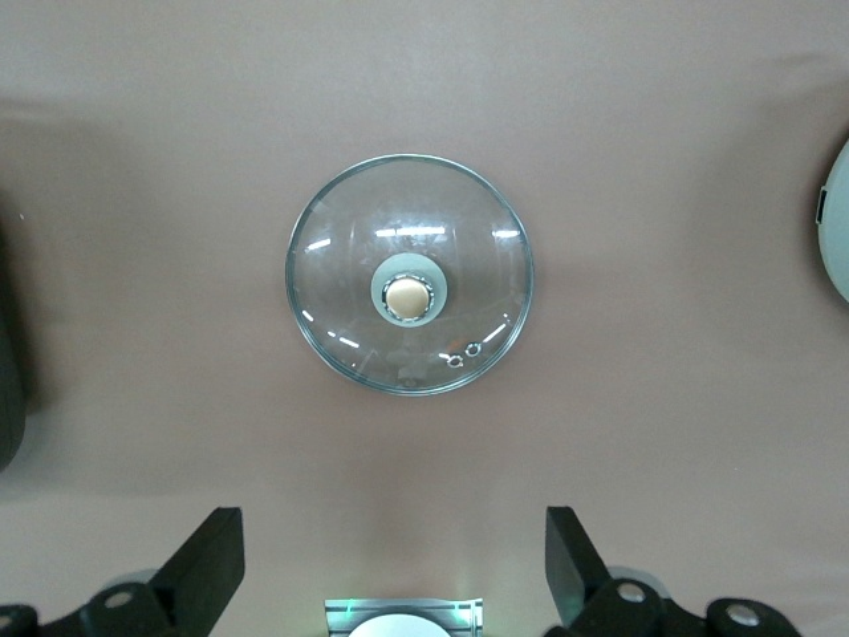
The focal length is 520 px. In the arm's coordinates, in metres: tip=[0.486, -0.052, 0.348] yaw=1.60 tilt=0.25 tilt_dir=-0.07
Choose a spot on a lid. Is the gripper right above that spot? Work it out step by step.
Lid: pixel (409, 275)
Spot straight below the gripper: (426, 269)
Offset right in the image ≈ -0.015 m
Offset up in the image ≈ -0.004 m
Image right, in the arm's axes = (cos(yaw), sin(yaw)) = (cos(1.60), sin(1.60)) = (-0.029, 1.000)
Image up, in the arm's axes = (-sin(yaw), cos(yaw)) = (-1.000, -0.029)
Move = offset right × image right + offset up × image up = -0.015 × (-0.029, 1.000) + (-0.004) × (-1.000, -0.029) = (0.004, -0.015) m
New position = tip + move = (0.486, -0.052) + (0.004, -0.015) = (0.490, -0.067) m
Length of the move = √(0.004² + (-0.015)²) = 0.016 m
Lined up (within 0.02 m)? 0.016 < 0.02, so yes
